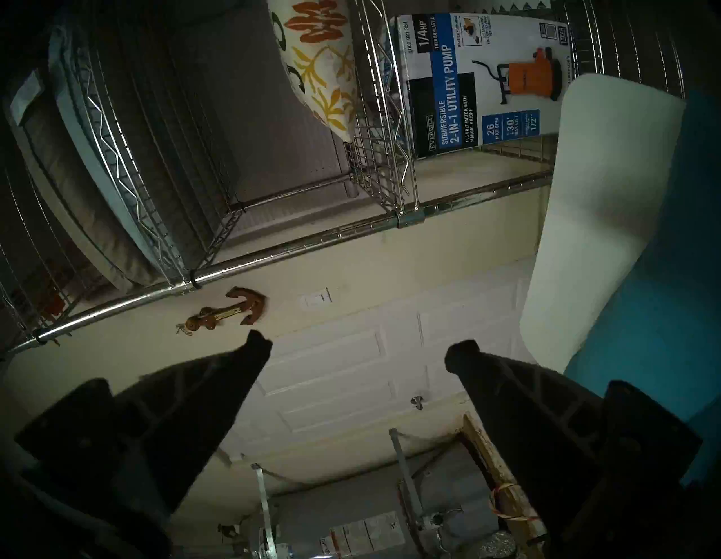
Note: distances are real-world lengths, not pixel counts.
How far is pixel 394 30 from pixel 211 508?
2.732 m

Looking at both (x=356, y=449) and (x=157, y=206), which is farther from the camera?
(x=356, y=449)

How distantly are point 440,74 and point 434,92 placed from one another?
2.6 centimetres

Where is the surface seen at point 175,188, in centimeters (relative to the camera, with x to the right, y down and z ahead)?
(-32.5, -15.8, 44.8)

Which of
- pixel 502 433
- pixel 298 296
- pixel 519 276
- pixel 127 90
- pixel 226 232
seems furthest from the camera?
pixel 519 276

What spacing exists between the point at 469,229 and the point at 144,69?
1.053 m

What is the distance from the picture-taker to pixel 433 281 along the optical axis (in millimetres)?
1116

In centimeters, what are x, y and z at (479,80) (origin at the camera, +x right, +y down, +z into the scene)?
(18.1, -29.5, 36.7)

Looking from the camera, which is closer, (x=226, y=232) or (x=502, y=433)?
(x=502, y=433)

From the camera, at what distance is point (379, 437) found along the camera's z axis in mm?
1567

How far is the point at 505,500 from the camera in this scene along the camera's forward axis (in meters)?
1.147

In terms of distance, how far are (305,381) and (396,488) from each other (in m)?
0.851

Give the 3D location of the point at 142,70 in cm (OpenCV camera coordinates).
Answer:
(-38.8, -37.2, 38.3)

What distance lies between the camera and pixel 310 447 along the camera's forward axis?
59.30 inches

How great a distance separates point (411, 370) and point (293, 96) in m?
1.280

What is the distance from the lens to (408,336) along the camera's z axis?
126.9 cm

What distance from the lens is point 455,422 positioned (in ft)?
5.407

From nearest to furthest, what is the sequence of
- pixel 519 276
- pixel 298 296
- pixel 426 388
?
pixel 298 296
pixel 519 276
pixel 426 388

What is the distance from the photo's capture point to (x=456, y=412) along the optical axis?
159.8 centimetres

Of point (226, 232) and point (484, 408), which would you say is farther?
point (226, 232)

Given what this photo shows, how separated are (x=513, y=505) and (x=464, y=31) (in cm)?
175.8

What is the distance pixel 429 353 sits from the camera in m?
1.358

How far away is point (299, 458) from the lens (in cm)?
153.5
